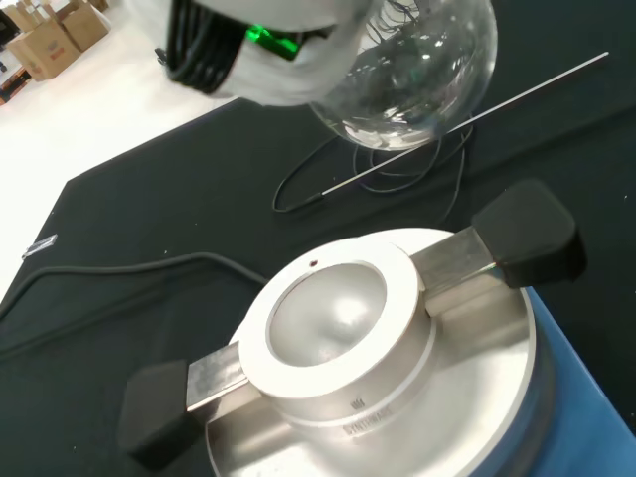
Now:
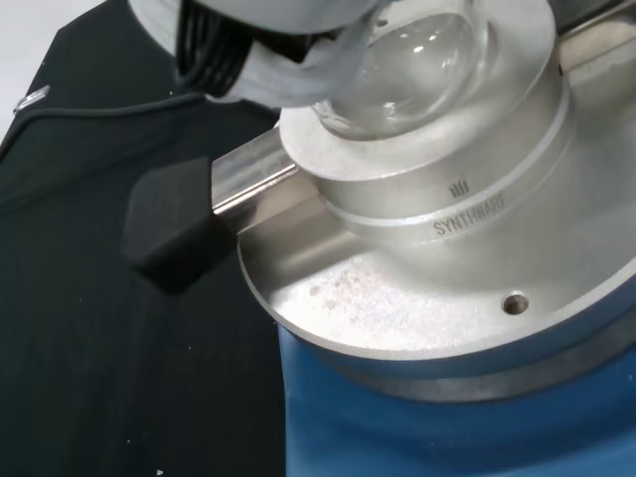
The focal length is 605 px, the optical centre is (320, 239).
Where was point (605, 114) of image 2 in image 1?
[462, 346]
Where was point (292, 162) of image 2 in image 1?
[244, 375]
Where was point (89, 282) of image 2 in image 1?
[83, 431]
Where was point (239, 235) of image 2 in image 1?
[207, 425]
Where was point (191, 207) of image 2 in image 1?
[170, 405]
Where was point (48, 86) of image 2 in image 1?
[55, 236]
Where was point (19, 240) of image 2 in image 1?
[22, 387]
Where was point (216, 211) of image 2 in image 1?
[188, 408]
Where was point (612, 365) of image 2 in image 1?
out of view
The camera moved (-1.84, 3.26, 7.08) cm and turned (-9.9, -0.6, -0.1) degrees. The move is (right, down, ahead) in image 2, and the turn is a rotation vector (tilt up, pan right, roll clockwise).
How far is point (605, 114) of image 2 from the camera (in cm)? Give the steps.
Match in image 1: (462, 346)
Lens distortion: small
Corrected for the turn = (462, 346) rotated by (9.9, 0.6, 0.1) degrees = (466, 241)
Disparity in x = 466 - 605 = -139 px
Pixels from centre = 466 - 320 = 146 px
Depth = (focal length × move right - pixels from centre × move ahead) / disparity = (605 × (-1.84) - 146 × 7.08) / (-139) = (-1113.2 - 1033.68) / (-139) = -2146.88 / (-139) = 15.4 cm
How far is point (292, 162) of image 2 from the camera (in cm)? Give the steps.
Match in image 1: (244, 375)
Lens distortion: small
Corrected for the turn = (244, 375) rotated by (9.9, 0.6, 0.1) degrees = (252, 268)
Disparity in y = 268 - 162 = 106 px
Pixels from centre = 268 - 239 = 29 px
Depth = (focal length × move down - pixels from centre × move ahead) / disparity = (605 × 3.26 - 29 × 7.08) / 106 = (1972.3 - 205.32) / 106 = 1766.98 / 106 = 16.7 cm
